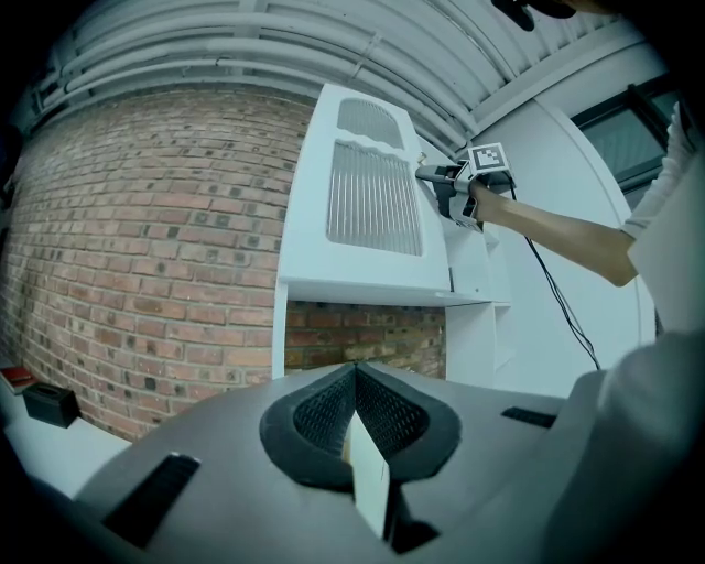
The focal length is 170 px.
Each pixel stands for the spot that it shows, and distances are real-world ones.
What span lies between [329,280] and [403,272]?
0.443ft

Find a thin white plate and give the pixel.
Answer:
(370,484)

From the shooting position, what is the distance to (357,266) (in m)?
0.254

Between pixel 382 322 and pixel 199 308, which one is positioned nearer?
pixel 199 308

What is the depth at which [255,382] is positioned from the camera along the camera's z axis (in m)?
0.402

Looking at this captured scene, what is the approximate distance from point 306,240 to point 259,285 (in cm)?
33.1

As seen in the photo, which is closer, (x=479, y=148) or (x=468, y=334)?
(x=479, y=148)

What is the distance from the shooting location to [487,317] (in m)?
0.526

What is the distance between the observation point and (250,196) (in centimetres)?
49.0

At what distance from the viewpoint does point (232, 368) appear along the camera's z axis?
38.4 cm

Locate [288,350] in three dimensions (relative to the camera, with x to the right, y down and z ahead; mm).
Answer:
(-199, 211, 465)

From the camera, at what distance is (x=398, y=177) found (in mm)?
340

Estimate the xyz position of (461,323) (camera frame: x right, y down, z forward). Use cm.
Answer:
(45.8, 17.8, 63.0)

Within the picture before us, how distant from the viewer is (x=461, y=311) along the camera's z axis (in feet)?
2.084

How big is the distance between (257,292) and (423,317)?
0.703 m

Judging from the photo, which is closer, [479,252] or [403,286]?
[403,286]

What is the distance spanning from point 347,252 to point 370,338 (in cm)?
44.3

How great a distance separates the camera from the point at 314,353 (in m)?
0.501
